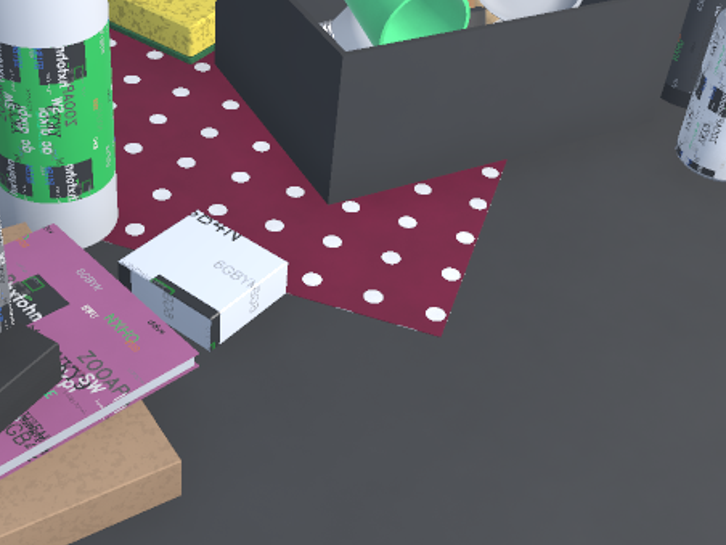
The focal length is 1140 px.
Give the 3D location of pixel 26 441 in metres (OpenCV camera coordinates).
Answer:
(-0.167, 0.083, 0.572)

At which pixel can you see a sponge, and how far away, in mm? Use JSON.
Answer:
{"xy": [164, 12], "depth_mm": 911}

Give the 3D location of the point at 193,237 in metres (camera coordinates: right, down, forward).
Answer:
(-0.106, -0.022, 0.719)

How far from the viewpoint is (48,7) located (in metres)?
0.623

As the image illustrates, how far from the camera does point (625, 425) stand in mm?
673

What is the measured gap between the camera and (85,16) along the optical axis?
64.1cm

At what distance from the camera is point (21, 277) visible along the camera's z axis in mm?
660

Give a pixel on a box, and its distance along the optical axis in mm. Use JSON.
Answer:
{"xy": [204, 278], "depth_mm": 691}

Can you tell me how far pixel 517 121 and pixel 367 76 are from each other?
0.153 metres

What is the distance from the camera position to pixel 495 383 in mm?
688

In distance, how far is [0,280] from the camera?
56.6 centimetres

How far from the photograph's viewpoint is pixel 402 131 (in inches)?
31.16

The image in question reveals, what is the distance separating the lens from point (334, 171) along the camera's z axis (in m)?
0.784
